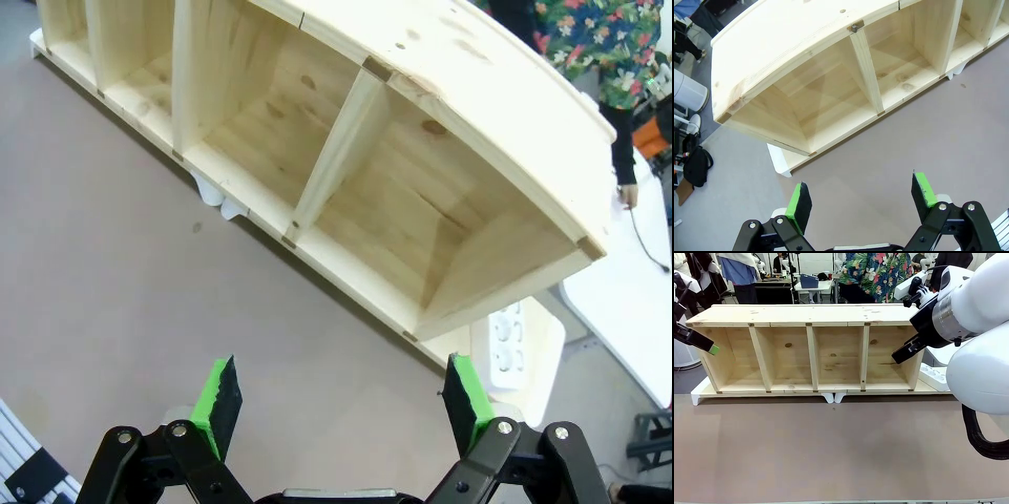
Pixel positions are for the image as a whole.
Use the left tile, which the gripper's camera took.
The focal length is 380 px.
Q1. What's the 3D distance the surface at (656, 165) to the white power strip at (507, 342) (cm)?
A1. 347.9

Q2. Say how much deeper the white power strip at (507, 342) sits than the surface at (555, 113). [cm]
A2. 20.3

Q3. Camera-to-surface at (143, 259) range (cm)?
A3. 45.1

Q4. Find the depth of the surface at (656, 165). [cm]
A4. 246.9

Q5. What is the distance between the camera and the surface at (385, 319) (cm)?
A5. 46.5

Q6. What depth does the camera see the surface at (419, 311) at (cm)?
A6. 47.2

Q7. Depth reading at the surface at (234, 229) (cm)?
A7. 51.0

Q8. depth from camera for the surface at (238, 424)
[cm]
A8. 41.4

